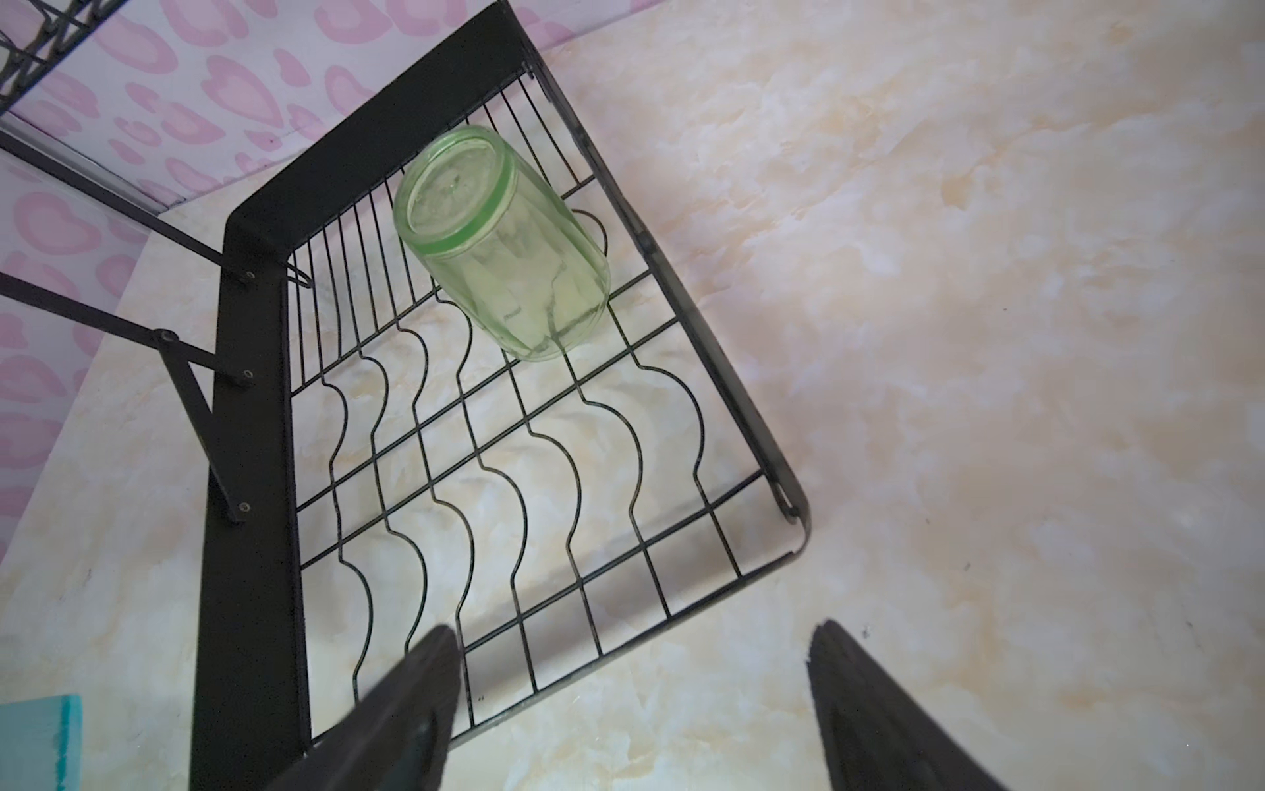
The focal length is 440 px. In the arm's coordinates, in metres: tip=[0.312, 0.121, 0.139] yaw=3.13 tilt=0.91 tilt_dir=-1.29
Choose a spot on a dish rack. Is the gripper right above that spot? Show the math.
Dish rack: at (555, 503)
Going straight down, the gripper lands at: (727, 620)
Error right in the picture ≈ -0.091 m
Error up in the picture ≈ 0.054 m
Picture right, in the arm's axes = (cos(yaw), sin(yaw)) = (cos(3.13), sin(3.13)) = (-1.000, 0.012)
Picture up, in the arm's axes = (-sin(yaw), cos(yaw)) = (-0.012, -1.000)
Move = error right × picture right + error up × picture up = -0.091 × (-1.000, 0.012) + 0.054 × (-0.012, -1.000) = (0.090, -0.055) m
Target = tip + move = (0.312, 0.121) + (0.090, -0.055) = (0.402, 0.066) m
Distance to move = √(0.090² + (-0.055)²) = 0.105 m
Lined up (within 0.02 m)? 0.105 ≥ 0.02, so no
